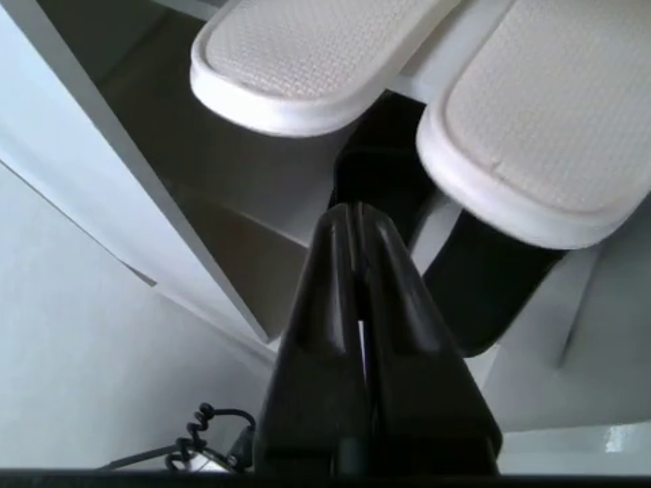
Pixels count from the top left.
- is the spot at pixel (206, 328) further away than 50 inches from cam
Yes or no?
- no
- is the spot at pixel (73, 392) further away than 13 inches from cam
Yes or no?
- yes
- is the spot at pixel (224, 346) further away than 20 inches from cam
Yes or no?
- yes
